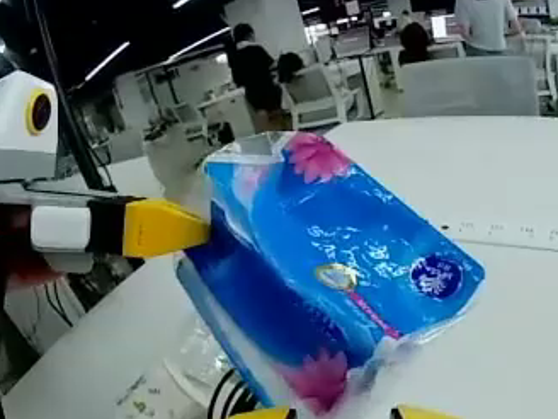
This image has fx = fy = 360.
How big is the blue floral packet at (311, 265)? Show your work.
True size ≈ 10.9 cm
Opposite edges: (233, 361), (378, 183)
Apparent size = √((378 - 233)² + (361 - 183)²) = 230 px
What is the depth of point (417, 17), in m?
2.760
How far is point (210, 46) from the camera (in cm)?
487.4
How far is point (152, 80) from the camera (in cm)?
465.8
